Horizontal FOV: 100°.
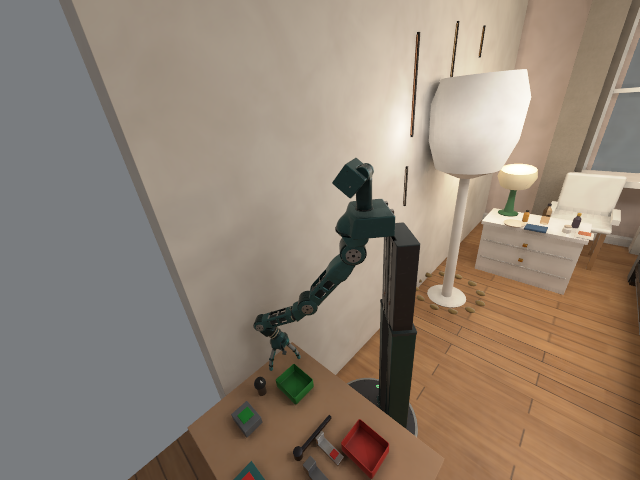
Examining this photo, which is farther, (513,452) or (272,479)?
(513,452)

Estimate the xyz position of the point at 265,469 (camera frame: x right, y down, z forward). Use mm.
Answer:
(-202, 851, 999)

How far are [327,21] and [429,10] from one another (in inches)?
41.25

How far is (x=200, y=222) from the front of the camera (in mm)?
1049

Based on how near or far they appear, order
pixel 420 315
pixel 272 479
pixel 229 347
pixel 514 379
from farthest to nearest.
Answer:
pixel 420 315 > pixel 514 379 > pixel 229 347 > pixel 272 479

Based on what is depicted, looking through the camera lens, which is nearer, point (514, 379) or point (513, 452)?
point (513, 452)

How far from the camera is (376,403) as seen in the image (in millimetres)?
1706

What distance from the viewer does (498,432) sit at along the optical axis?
172.3cm

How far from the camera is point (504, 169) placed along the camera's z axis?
2915 mm

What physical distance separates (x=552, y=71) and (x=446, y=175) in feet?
7.206

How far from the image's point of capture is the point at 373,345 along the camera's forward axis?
2410 mm

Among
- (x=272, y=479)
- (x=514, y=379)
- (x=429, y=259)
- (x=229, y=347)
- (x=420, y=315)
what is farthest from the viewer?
(x=429, y=259)

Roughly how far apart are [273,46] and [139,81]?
539mm

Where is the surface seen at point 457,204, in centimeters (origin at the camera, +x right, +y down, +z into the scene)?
(123.0, -31.8, 241.0)

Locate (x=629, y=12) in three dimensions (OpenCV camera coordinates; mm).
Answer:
(3079, -2263, 2680)

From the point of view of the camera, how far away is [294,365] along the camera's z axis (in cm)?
133.9

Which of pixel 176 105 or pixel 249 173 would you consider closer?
pixel 176 105

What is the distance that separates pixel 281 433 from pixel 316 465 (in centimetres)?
19.2

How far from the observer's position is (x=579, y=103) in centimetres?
311.9

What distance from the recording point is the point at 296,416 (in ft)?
3.802

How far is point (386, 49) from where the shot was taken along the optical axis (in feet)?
5.205

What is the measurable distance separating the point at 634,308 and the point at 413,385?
2343 millimetres

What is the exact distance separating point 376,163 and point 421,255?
57.10 inches
